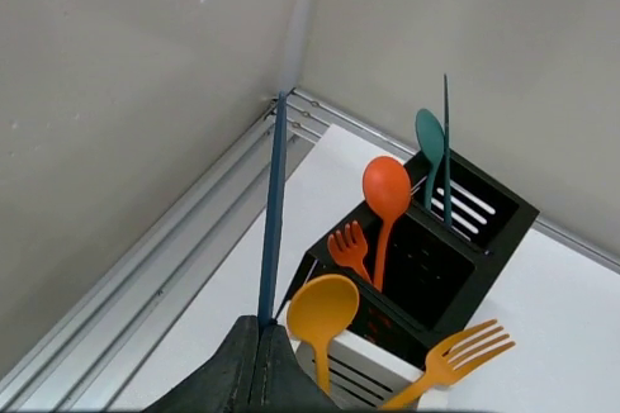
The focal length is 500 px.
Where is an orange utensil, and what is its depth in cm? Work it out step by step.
Pixel: (452, 359)
Edges: (385, 401), (502, 328)
Size in pixels = sqrt((502 - 385)**2 + (401 - 328)**2) = 138 px
Real size ~ 8.0 cm
Distance = focal length * real size / size in pixels = 500 * 8.0 / 138 = 29.0 cm
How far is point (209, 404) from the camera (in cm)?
8.4
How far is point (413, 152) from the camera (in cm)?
65.0
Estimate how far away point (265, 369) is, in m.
0.103
